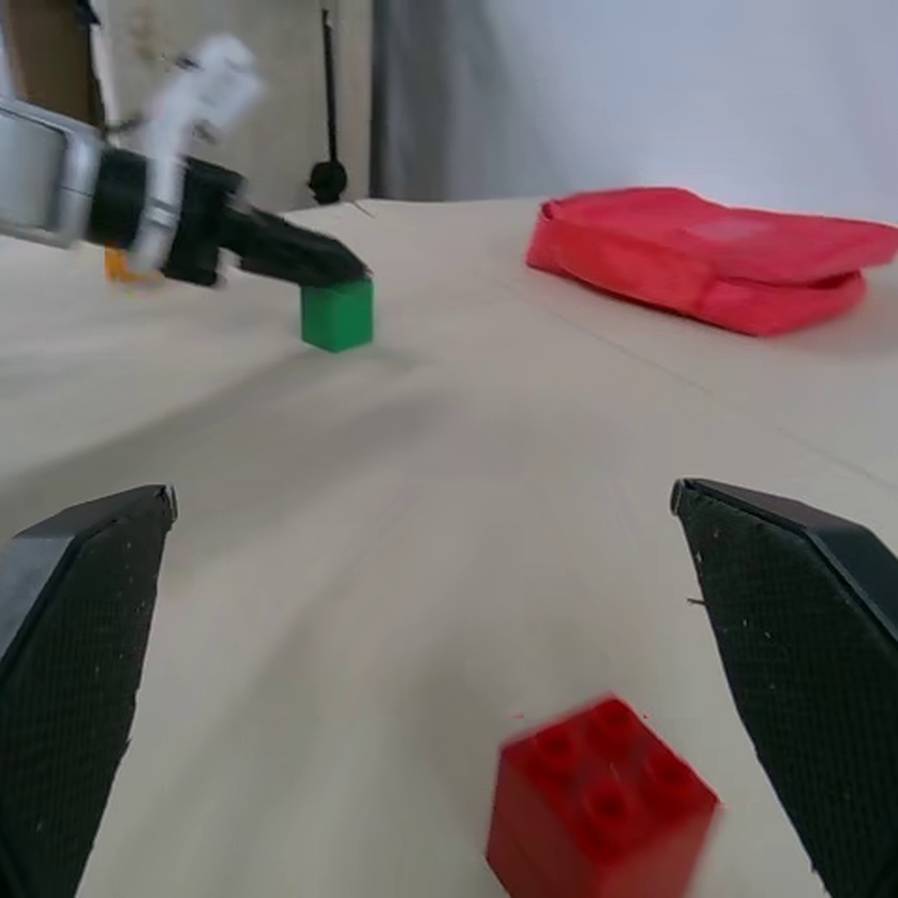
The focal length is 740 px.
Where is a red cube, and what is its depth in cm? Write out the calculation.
Location: (603, 803)
Opposite edges: (492, 796), (717, 796)
Apparent size = 717 - 492 = 225 px
Physical size: about 4.3 cm
Depth = focal length * physical size / apparent size = 740 * 4.3 / 225 = 14.1 cm
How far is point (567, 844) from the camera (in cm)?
13.2
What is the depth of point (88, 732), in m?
0.073
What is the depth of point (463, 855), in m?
0.161
